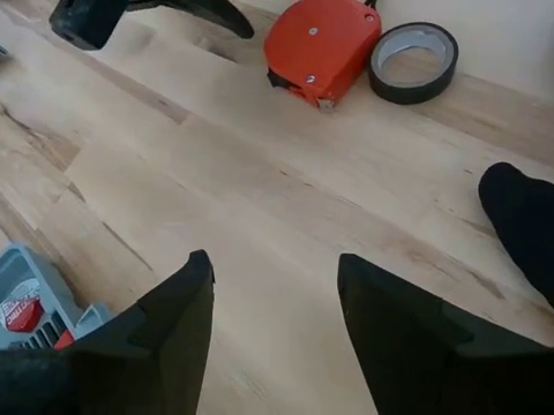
- point-to-point distance the point at (159, 351)–the point at (529, 144) (metres): 0.189
- viewer distance to the point at (529, 144) (metres): 0.180
- depth at the point at (184, 238) (metres): 0.216
- straight-line distance the point at (336, 59) to the point at (35, 277) (metres): 0.226
- straight-line distance the point at (289, 127) to the point at (184, 238) (metres): 0.089
